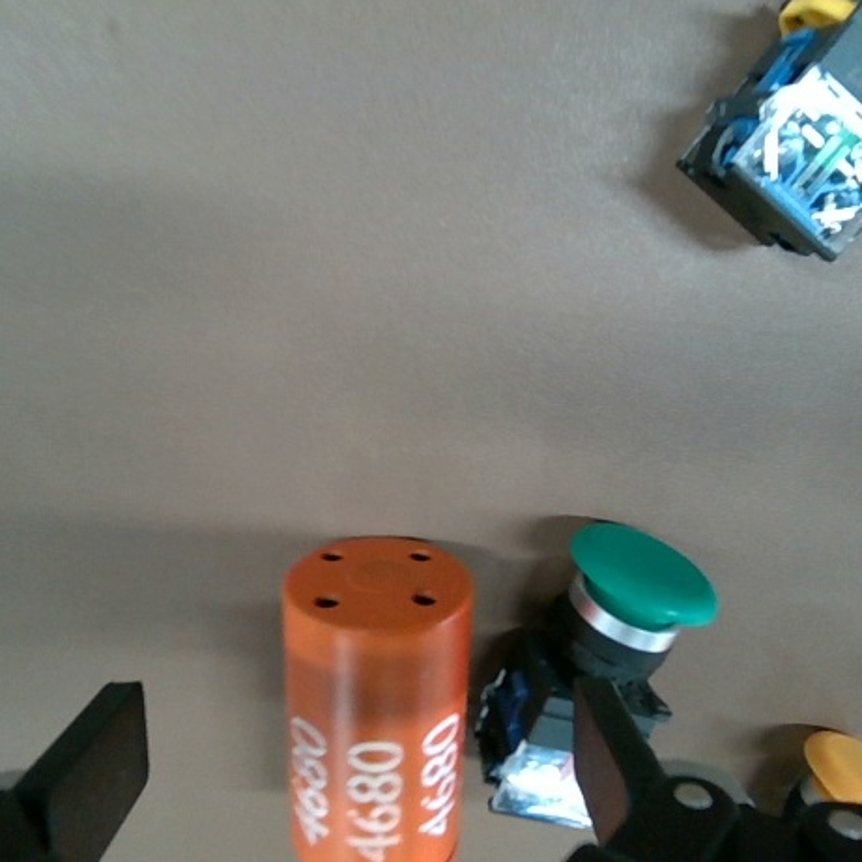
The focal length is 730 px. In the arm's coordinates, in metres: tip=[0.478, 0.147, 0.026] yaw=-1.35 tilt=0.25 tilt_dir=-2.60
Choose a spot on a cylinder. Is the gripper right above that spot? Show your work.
Cylinder: pixel (376, 705)
Where the gripper would land: (364, 695)
Offset right in the image ≈ 0.003 m
Offset up in the image ≈ -0.001 m
Image right, in the arm's axes = (cos(yaw), sin(yaw)) = (cos(-1.35), sin(-1.35)) = (0.219, -0.976)
Image up, in the arm's axes = (-sin(yaw), cos(yaw)) = (0.976, 0.219)
Move = offset right * image right + offset up * image up = 0.003 * (0.219, -0.976) + (-0.001) * (0.976, 0.219) = (0.000, -0.003) m
New position = tip + move = (0.478, 0.147) + (0.000, -0.003) = (0.478, 0.144) m
Length of the move = sqrt(0.000^2 + (-0.003)^2) = 0.003 m
Lined up (within 0.02 m)? 0.003 < 0.02, so yes
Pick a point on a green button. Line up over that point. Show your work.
Green button: pixel (638, 601)
Where the gripper would land: (364, 695)
Offset right in the image ≈ 0.066 m
Offset up in the image ≈ 0.015 m
Image right, in the arm's axes = (cos(yaw), sin(yaw)) = (cos(-1.35), sin(-1.35)) = (0.219, -0.976)
Image up, in the arm's axes = (-sin(yaw), cos(yaw)) = (0.976, 0.219)
Move = offset right * image right + offset up * image up = 0.066 * (0.219, -0.976) + 0.015 * (0.976, 0.219) = (0.029, -0.061) m
New position = tip + move = (0.478, 0.147) + (0.029, -0.061) = (0.507, 0.086) m
Length of the move = sqrt(0.029^2 + (-0.061)^2) = 0.068 m
Lined up to begin with (within 0.02 m)? 0.068 >= 0.02, so no
